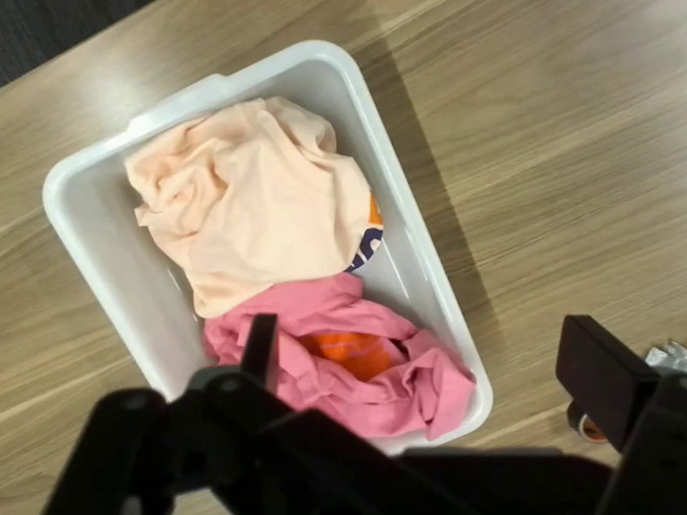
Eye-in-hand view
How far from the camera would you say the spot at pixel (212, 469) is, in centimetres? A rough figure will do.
Depth: 11 centimetres.
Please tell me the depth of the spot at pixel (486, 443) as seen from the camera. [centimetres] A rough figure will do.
The spot at pixel (486, 443) sits about 60 centimetres away.
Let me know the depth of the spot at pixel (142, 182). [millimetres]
Looks like 400 millimetres.
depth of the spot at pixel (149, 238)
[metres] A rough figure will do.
I'd estimate 0.51 metres.
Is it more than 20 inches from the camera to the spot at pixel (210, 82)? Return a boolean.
false
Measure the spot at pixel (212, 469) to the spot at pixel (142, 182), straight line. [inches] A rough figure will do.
The distance is about 13 inches.
